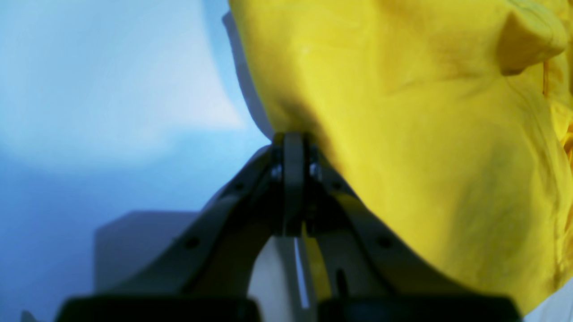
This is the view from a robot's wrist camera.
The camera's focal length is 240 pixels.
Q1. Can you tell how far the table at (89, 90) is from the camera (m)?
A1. 0.105 meters

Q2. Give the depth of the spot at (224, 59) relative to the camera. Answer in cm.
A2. 12.0 centimeters

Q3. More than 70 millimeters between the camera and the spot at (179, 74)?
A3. yep

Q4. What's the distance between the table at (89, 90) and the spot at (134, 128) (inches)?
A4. 0.9 inches

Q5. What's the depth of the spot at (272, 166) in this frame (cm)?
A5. 9.7 centimeters

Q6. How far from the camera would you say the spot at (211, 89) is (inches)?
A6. 4.6 inches

